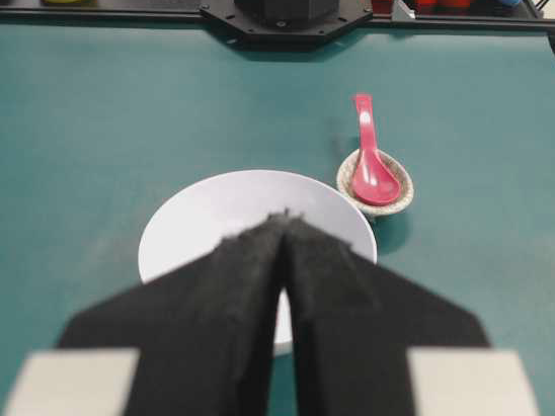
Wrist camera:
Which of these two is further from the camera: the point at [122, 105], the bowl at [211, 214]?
the point at [122, 105]
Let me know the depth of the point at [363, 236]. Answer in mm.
434 millimeters
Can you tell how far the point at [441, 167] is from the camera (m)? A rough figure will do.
0.55 meters
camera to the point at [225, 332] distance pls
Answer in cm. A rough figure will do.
6 centimeters
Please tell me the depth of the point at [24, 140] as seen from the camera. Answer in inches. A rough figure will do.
22 inches
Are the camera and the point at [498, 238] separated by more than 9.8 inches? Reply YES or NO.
YES
